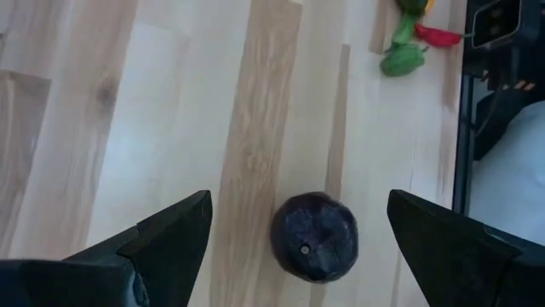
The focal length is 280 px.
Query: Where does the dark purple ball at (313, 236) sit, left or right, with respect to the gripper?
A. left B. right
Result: B
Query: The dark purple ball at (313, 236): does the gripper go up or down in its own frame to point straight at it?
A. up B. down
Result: B
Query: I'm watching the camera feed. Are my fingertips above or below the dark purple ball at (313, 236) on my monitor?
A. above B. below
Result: A
